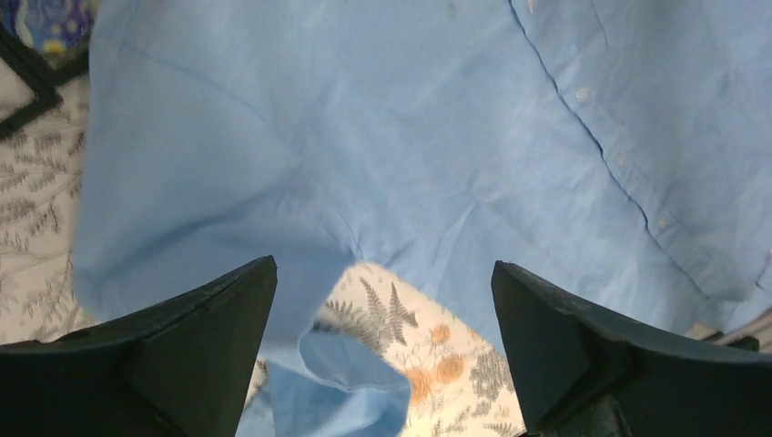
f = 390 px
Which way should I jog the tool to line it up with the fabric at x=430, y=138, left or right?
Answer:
Right.
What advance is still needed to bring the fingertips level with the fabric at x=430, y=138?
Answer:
0.168 metres.
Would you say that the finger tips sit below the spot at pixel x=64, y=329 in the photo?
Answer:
No.
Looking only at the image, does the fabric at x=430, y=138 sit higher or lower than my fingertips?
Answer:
Higher.
